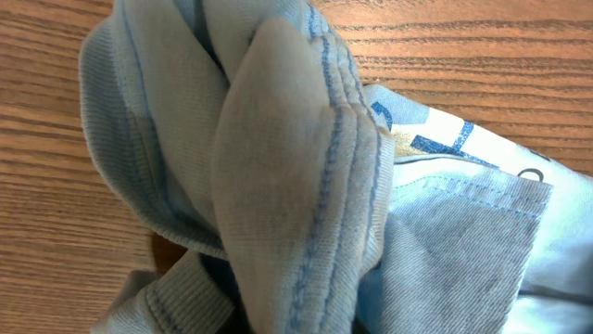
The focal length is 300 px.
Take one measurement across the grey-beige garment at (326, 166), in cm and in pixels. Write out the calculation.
True span ≈ 24.4 cm
Endpoints: (96, 166), (562, 166)
Span in pixels = 562 − 96 = 466 px
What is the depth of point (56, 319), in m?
0.174
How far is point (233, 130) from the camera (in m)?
0.092
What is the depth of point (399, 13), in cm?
14.2
